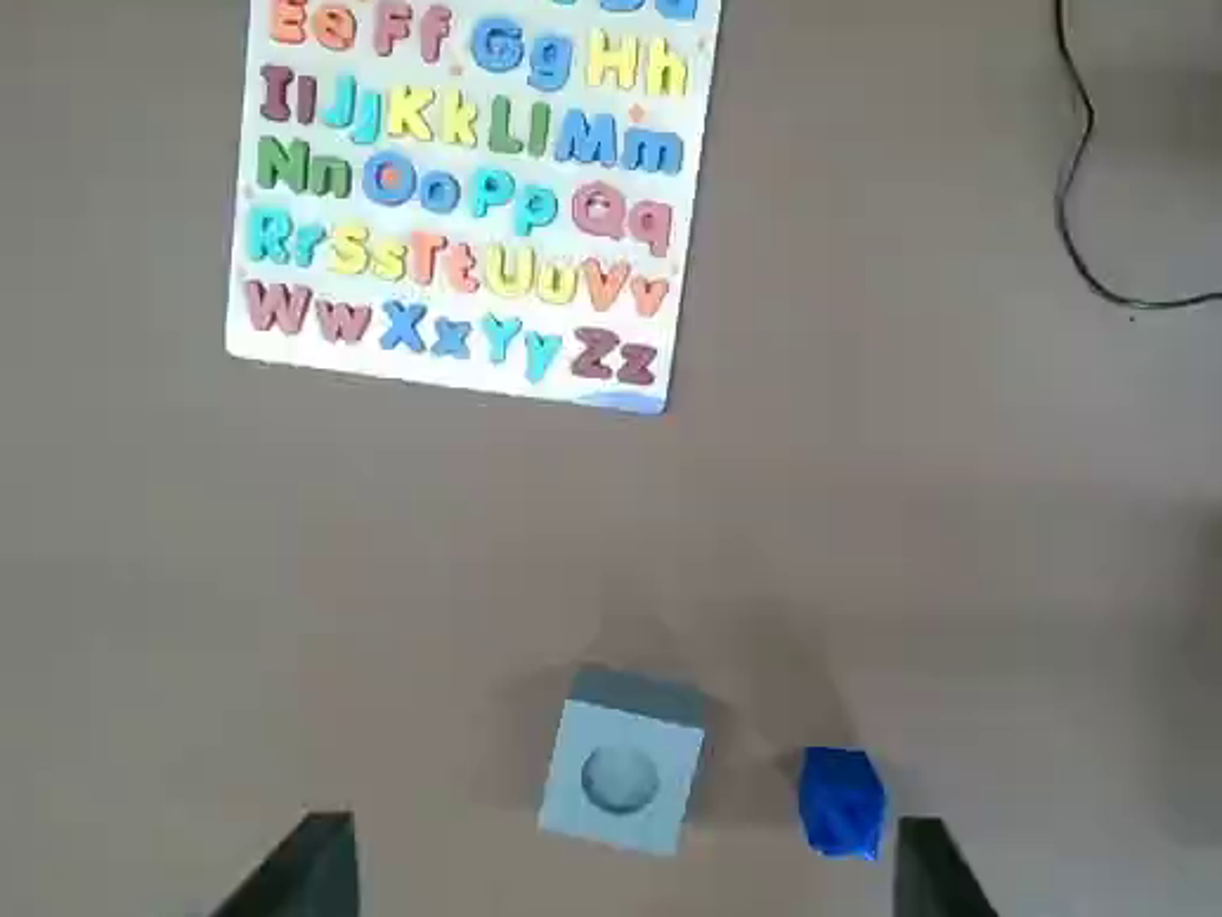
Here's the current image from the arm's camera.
Query: Tell me how wide the blue toy at [840, 800] is.
A) 1.3 inches B) 3.8 inches C) 2.2 inches D) 6.3 inches
Result: C) 2.2 inches
Query: Could you estimate how far the grey block at [622, 771] is from the camera?
A) 40.9 inches B) 23.5 inches
Result: B) 23.5 inches
Query: Distance between the blue toy at [840, 800] and the grey block at [622, 771] please
A) 3.2 inches B) 5.6 inches C) 9.5 inches
Result: B) 5.6 inches
